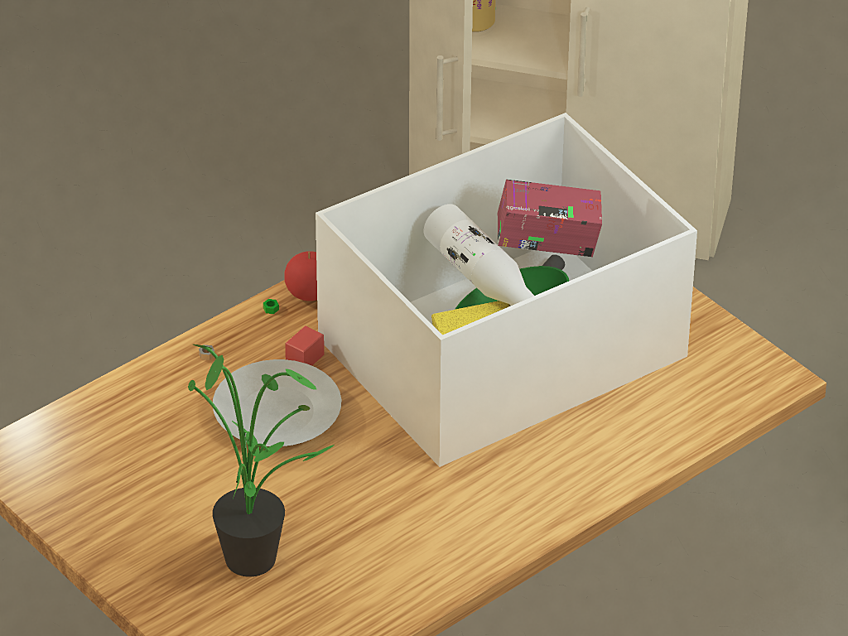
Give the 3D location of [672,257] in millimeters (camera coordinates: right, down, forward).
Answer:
(324, -79, 4281)

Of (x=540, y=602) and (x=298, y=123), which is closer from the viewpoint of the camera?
(x=540, y=602)

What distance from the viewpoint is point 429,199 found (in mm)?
4403

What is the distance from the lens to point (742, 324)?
4474 mm

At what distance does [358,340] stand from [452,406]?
197 mm

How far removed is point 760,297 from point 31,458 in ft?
5.98

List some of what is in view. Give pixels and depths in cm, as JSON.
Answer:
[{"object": "nut", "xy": [271, 306], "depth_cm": 448.0}, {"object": "box", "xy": [549, 218], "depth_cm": 429.8}]

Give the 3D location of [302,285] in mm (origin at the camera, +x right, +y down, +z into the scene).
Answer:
(-165, -45, 4465)

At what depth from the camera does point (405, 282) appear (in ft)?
14.67

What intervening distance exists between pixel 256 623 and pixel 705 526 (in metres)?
1.40

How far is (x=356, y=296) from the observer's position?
14.065 feet

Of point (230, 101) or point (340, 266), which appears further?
point (230, 101)

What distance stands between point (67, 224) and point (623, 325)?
1.79 meters

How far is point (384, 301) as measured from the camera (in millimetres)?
4217

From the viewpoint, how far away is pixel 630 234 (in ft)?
14.51

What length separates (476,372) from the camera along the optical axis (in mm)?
4190

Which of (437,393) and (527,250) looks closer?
(437,393)

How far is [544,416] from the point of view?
432.2 centimetres
